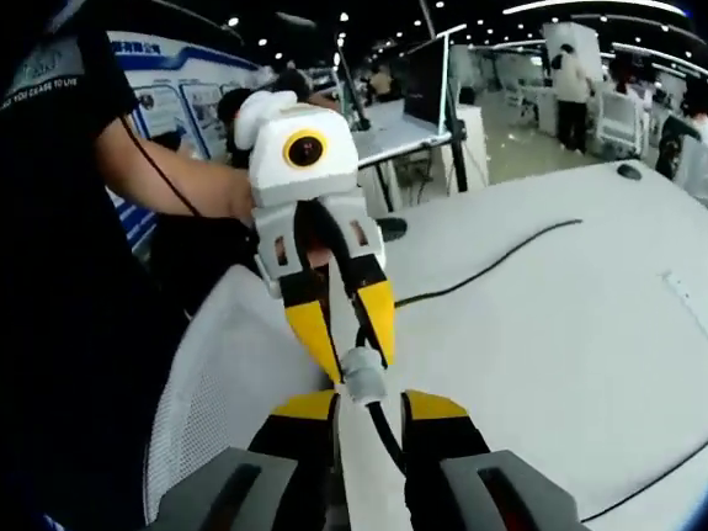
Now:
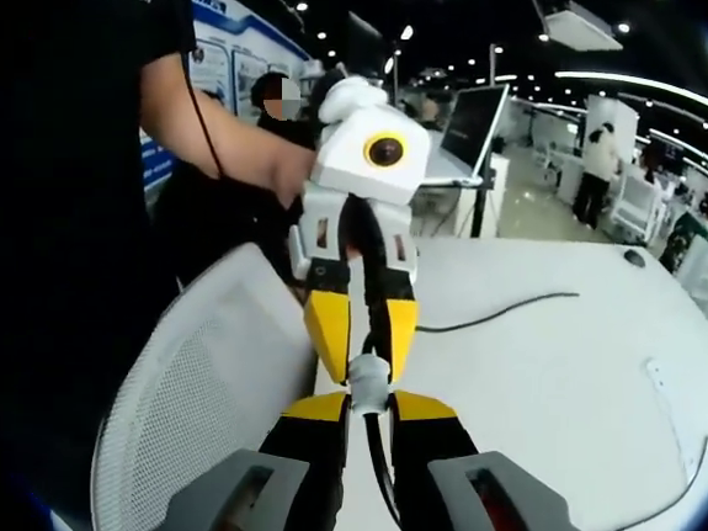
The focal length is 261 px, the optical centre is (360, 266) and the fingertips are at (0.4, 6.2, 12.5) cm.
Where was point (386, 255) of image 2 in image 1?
[347, 246]
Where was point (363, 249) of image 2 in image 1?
[331, 245]
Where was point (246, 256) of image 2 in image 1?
[237, 279]
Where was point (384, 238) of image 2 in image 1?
[342, 229]
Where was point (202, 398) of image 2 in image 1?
[228, 427]
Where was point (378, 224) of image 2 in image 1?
[333, 218]
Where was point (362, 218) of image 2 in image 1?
[318, 218]
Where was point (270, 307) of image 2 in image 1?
[272, 320]
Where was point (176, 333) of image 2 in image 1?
[190, 369]
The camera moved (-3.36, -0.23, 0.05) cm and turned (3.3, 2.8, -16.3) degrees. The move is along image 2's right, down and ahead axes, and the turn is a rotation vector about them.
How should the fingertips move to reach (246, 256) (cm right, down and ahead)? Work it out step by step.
In image 1: (237, 279)
Lens distortion: too large to triangulate
Depth ≈ 30.0 cm
Right of the camera ≈ -14.0 cm
Down from the camera ≈ -1.2 cm
From the fingertips = (right, down, depth) - fingertips = (-14.0, -1.2, 30.0) - (0.4, 6.2, 12.5) = (-14.4, -7.4, 17.5) cm
Between the fingers? no
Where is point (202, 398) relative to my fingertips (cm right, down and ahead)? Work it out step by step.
In image 1: (228, 427)
Lens distortion: too large to triangulate
Depth ≈ 19.9 cm
Right of the camera ≈ -15.6 cm
Down from the camera ≈ 13.0 cm
From the fingertips = (right, down, depth) - fingertips = (-15.6, 13.0, 19.9) - (0.4, 6.2, 12.5) = (-16.0, 6.8, 7.4) cm
Between the fingers? no
